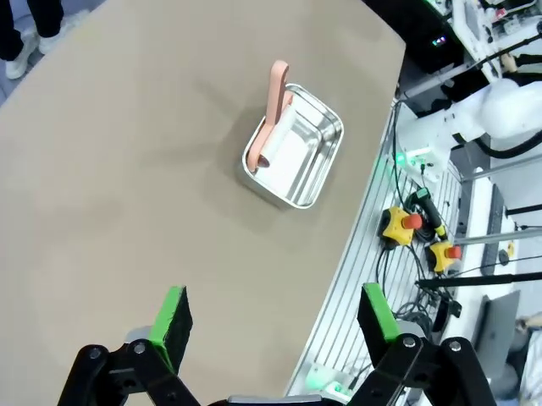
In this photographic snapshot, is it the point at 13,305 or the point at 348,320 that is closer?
the point at 13,305

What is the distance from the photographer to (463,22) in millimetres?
1403

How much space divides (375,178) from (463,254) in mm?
478

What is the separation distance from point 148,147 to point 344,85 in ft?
1.36

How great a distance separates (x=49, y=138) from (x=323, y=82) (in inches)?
19.40

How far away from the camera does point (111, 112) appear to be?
38.3 cm

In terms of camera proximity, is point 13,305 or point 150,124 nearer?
point 13,305

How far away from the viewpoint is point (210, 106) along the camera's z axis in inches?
17.91

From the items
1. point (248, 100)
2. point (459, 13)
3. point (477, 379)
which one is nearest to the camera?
point (477, 379)

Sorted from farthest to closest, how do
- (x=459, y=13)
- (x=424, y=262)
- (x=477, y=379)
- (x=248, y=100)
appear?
(x=459, y=13) > (x=424, y=262) > (x=248, y=100) > (x=477, y=379)

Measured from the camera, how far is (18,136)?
0.32m

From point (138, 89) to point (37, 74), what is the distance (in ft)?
0.55

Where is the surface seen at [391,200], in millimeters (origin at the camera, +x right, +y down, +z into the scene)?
(338, -21, 815)

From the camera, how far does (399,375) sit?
7.8 cm

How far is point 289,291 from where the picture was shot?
46.7 cm

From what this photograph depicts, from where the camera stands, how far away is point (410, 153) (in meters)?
0.84

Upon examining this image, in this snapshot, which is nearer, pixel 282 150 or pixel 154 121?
pixel 154 121

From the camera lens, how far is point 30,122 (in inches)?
12.81

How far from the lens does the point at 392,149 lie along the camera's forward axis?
2.772 feet

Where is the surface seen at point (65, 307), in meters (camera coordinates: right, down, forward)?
(-0.263, 0.128, 0.320)

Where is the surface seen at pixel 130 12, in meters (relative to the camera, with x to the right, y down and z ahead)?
(-0.237, -0.332, 0.411)

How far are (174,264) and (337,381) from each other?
1.613 feet

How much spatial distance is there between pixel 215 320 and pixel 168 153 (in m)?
0.24
